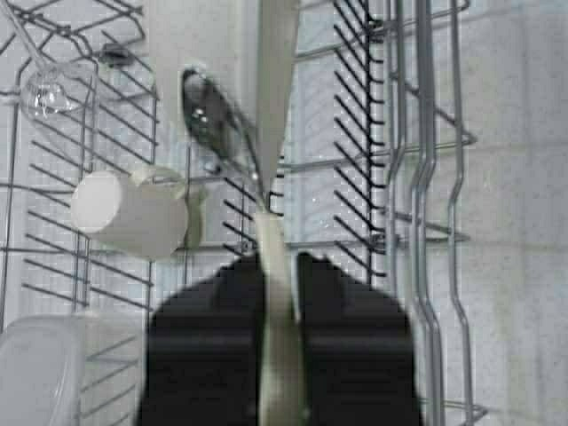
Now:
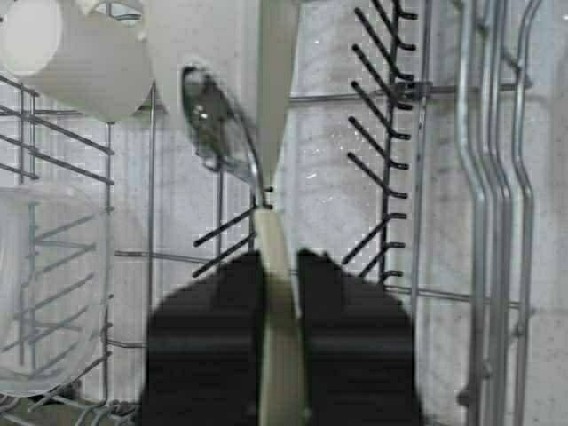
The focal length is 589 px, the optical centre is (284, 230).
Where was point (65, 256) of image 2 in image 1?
[112, 369]
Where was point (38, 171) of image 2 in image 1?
[88, 299]
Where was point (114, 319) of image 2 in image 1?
hidden
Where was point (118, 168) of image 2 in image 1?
[155, 296]
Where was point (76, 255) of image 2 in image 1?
[121, 370]
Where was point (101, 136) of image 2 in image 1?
[143, 272]
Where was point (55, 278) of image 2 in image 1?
[104, 390]
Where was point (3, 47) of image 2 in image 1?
[75, 210]
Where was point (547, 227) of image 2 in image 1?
[493, 343]
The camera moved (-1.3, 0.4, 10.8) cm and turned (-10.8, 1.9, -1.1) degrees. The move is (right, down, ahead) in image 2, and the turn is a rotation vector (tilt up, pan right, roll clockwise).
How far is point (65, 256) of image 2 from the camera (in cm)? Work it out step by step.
Match in image 1: (112, 369)
Lens distortion: small
Corrected for the turn = (112, 369) rotated by (10.8, -1.9, 1.1) degrees = (94, 253)
Shift in x = 94 - 65 = 29 px
Pixels from centre = 94 - 284 = -190 px
Depth = (focal length * move right - pixels from centre * move ahead) / shift = (589 * (-1.3) - (-190) * 10.8) / 29 = (-765.7 - (-2052)) / 29 = 1286.3 / 29 = 44.4 cm
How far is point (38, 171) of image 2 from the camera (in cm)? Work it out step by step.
Match in image 1: (88, 299)
Lens distortion: small
Corrected for the turn = (88, 299) rotated by (10.8, -1.9, 1.1) degrees = (67, 184)
Shift in x = 67 - 38 = 29 px
Pixels from centre = 67 - 284 = -217 px
Depth = (focal length * move right - pixels from centre * move ahead) / shift = (589 * (-1.3) - (-217) * 10.8) / 29 = (-765.7 - (-2343.6)) / 29 = 1577.9 / 29 = 54.4 cm
